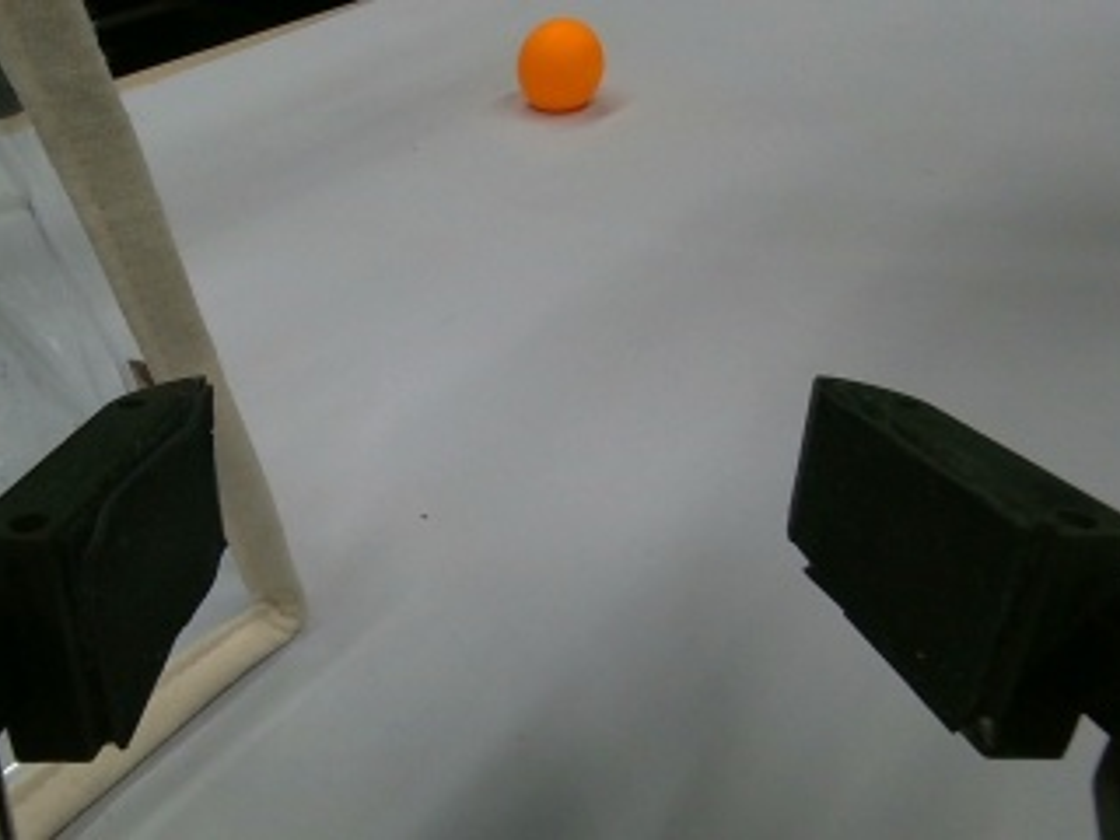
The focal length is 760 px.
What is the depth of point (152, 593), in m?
0.080
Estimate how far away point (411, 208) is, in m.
0.297
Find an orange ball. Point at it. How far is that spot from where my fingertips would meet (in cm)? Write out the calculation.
Where the fingertips would meet: pixel (523, 434), depth ≈ 11.2 cm
Orange ball: pixel (561, 61), depth ≈ 33.9 cm
Forward = object depth - fingertip depth = 33.9 - 11.2 = 22.7 cm
Right of the fingertips ≈ 3.8 cm
Down from the fingertips ≈ -16.3 cm
Straight-line distance = √(forward² + right² + down²) = √(22.7² + 3.8² + (-16.3)²) = 28.2 cm
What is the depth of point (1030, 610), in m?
0.069
